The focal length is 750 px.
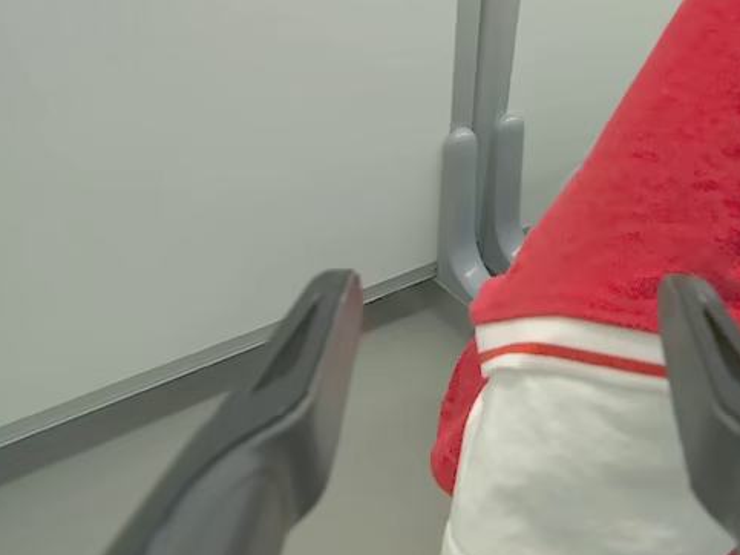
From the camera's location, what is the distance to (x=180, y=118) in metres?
0.636

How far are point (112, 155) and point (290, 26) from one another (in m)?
0.178

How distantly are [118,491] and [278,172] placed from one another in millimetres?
326

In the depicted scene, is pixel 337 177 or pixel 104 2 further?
pixel 337 177

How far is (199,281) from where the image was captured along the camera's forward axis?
2.361 feet

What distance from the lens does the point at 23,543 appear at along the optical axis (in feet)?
2.192

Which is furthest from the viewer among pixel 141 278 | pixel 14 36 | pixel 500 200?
pixel 500 200

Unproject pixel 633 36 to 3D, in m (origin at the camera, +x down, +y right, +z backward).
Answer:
(-0.292, 0.316, -0.868)

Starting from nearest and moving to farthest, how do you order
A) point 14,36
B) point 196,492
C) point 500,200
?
1. point 196,492
2. point 14,36
3. point 500,200

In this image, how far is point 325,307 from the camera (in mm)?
107

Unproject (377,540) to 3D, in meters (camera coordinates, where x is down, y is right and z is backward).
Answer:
(0.236, 0.008, -0.664)

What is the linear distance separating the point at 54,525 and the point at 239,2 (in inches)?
18.57

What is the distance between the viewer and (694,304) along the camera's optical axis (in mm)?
105

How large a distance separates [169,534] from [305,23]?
2.053 ft

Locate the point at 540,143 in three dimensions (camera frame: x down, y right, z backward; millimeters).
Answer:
(-161, 203, -876)

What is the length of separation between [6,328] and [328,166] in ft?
1.004

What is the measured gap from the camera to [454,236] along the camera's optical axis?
0.849 m

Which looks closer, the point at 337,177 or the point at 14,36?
the point at 14,36

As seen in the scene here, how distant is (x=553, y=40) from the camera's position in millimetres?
809

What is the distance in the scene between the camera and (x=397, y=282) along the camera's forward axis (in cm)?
85.9

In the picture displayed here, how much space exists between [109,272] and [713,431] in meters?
0.636

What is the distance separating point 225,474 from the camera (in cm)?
8.2
